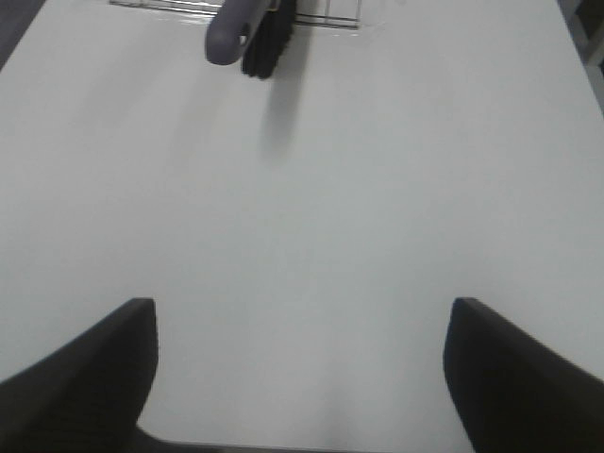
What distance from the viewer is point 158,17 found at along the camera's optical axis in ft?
1.838

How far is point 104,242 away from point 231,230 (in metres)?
0.103

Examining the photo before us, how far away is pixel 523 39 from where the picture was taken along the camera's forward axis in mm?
570

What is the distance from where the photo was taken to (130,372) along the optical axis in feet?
0.333

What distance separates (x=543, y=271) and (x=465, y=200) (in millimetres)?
86

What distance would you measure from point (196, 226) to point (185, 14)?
0.301 metres

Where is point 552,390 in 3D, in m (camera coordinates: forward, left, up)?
(0.078, -0.041, -0.029)

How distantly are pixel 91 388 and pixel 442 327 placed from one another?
0.314 m

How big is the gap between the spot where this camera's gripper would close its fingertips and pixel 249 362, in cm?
23.3

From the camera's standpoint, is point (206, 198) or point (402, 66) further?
point (402, 66)

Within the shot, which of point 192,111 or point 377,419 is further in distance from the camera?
point 192,111

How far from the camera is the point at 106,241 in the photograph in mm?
389

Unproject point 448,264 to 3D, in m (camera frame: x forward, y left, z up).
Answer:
(0.391, -0.121, -0.045)

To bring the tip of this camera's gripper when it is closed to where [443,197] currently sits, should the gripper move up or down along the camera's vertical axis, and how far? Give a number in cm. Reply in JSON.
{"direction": "up", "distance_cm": 4.3}

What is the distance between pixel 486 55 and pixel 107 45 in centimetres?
43.0

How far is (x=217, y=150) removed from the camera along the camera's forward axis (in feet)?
1.481

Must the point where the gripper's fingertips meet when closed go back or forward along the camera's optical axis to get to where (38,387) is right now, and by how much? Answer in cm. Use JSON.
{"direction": "back", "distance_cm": 4.4}

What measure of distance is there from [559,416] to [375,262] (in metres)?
0.314

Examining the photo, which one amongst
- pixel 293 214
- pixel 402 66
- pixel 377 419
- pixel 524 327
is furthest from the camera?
pixel 402 66

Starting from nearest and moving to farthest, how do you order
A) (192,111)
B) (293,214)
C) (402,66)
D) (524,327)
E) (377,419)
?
1. (377,419)
2. (524,327)
3. (293,214)
4. (192,111)
5. (402,66)

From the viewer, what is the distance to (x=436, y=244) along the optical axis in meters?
0.401

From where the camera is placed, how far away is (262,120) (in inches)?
18.76

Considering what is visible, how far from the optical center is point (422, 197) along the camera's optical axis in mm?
430

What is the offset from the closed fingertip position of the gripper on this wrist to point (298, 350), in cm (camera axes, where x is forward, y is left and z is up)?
(22.3, 0.3, -7.1)

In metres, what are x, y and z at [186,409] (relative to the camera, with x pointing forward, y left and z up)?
(0.318, 0.077, -0.133)

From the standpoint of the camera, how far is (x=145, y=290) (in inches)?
14.39

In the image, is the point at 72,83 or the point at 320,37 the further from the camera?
the point at 320,37
